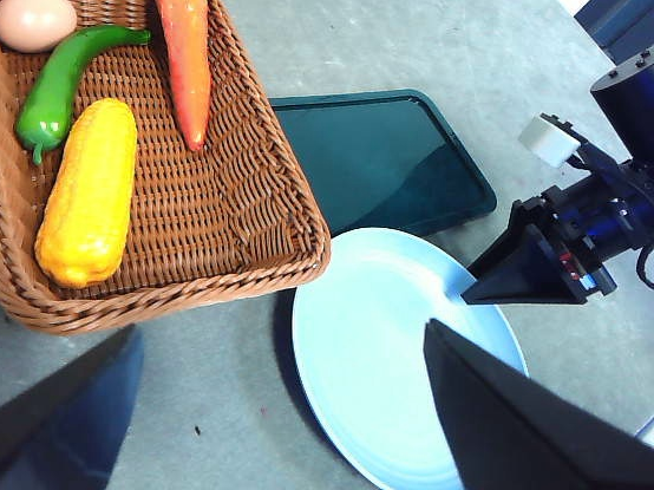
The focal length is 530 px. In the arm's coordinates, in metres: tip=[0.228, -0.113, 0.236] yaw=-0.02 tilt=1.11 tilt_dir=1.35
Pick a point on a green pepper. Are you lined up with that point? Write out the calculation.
Green pepper: at (59, 87)
Spot straight below the gripper: below the image
Error right in the image ≈ -0.100 m
Error up in the image ≈ 0.236 m
Image right, in the arm's axes = (cos(yaw), sin(yaw)) = (cos(-0.02), sin(-0.02)) = (1.000, -0.020)
Image up, in the arm's axes = (-sin(yaw), cos(yaw)) = (0.020, 1.000)
Move = error right × image right + error up × image up = -0.100 × (1.000, -0.020) + 0.236 × (0.020, 1.000) = (-0.095, 0.238) m
Target = tip + move = (0.228, -0.113) + (-0.095, 0.238) = (0.133, 0.125) m
Distance to move = √((-0.095)² + 0.238²) = 0.256 m
Lined up (within 0.02 m)? 0.256 ≥ 0.02, so no
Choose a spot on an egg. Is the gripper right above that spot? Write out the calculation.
Egg: at (32, 18)
Spot straight below the gripper: below the image
Error right in the image ≈ -0.131 m
Error up in the image ≈ 0.287 m
Image right, in the arm's axes = (cos(yaw), sin(yaw)) = (cos(-0.02), sin(-0.02)) = (1.000, -0.020)
Image up, in the arm's axes = (-sin(yaw), cos(yaw)) = (0.020, 1.000)
Move = error right × image right + error up × image up = -0.131 × (1.000, -0.020) + 0.287 × (0.020, 1.000) = (-0.125, 0.290) m
Target = tip + move = (0.228, -0.113) + (-0.125, 0.290) = (0.103, 0.177) m
Distance to move = √((-0.125)² + 0.290²) = 0.316 m
Lined up (within 0.02 m)? 0.316 ≥ 0.02, so no
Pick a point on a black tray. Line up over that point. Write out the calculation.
Black tray: at (381, 159)
Spot straight below the gripper: below the image
Error right in the image ≈ 0.181 m
Error up in the image ≈ 0.318 m
Image right, in the arm's axes = (cos(yaw), sin(yaw)) = (cos(-0.02), sin(-0.02)) = (1.000, -0.020)
Image up, in the arm's axes = (-sin(yaw), cos(yaw)) = (0.020, 1.000)
Move = error right × image right + error up × image up = 0.181 × (1.000, -0.020) + 0.318 × (0.020, 1.000) = (0.187, 0.314) m
Target = tip + move = (0.228, -0.113) + (0.187, 0.314) = (0.415, 0.201) m
Distance to move = √(0.187² + 0.314²) = 0.365 m
Lined up before the move (within 0.02 m)? 0.365 ≥ 0.02, so no
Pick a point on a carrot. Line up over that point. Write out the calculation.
Carrot: at (184, 36)
Spot straight below the gripper: below the image
Error right in the image ≈ -0.029 m
Error up in the image ≈ 0.309 m
Image right, in the arm's axes = (cos(yaw), sin(yaw)) = (cos(-0.02), sin(-0.02)) = (1.000, -0.020)
Image up, in the arm's axes = (-sin(yaw), cos(yaw)) = (0.020, 1.000)
Move = error right × image right + error up × image up = -0.029 × (1.000, -0.020) + 0.309 × (0.020, 1.000) = (-0.023, 0.310) m
Target = tip + move = (0.228, -0.113) + (-0.023, 0.310) = (0.205, 0.197) m
Distance to move = √((-0.023)² + 0.310²) = 0.311 m
Lined up before the move (within 0.02 m)? 0.311 ≥ 0.02, so no
